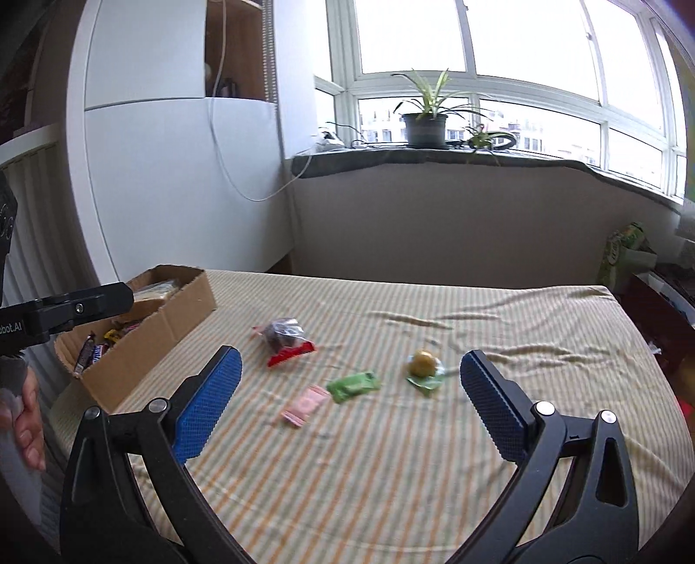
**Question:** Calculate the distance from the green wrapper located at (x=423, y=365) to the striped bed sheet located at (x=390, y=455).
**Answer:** 9.3 centimetres

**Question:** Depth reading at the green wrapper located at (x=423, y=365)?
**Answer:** 23.4 centimetres

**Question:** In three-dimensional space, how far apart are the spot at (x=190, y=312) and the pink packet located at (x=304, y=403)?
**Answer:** 21.1 centimetres

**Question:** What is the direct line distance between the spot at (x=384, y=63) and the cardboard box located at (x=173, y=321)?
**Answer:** 153.7 centimetres

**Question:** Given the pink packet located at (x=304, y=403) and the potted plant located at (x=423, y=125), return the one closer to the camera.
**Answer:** the pink packet

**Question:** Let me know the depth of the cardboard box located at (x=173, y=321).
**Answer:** 28.6 centimetres

